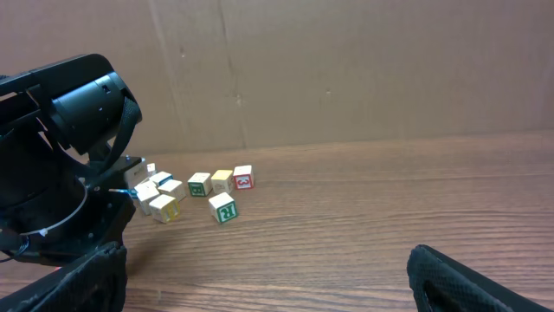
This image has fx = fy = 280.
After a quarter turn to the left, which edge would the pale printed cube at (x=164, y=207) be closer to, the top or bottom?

bottom

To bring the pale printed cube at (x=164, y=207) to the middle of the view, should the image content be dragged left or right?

right

